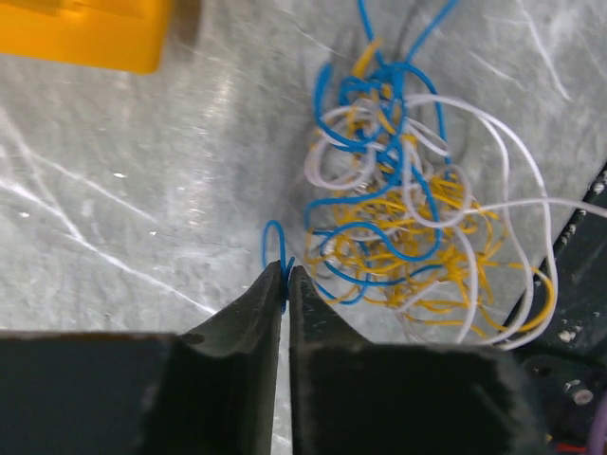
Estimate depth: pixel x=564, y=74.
roughly 149 mm
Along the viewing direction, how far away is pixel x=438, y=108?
roughly 151 mm
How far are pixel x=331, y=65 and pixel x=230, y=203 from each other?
roughly 72 mm
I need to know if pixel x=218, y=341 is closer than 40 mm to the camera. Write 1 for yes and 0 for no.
0
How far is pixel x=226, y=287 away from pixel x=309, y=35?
roughly 119 mm
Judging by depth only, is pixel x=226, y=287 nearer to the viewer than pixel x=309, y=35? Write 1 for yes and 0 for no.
0
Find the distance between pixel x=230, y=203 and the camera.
roughly 168 mm
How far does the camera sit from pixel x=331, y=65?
roughly 146 mm
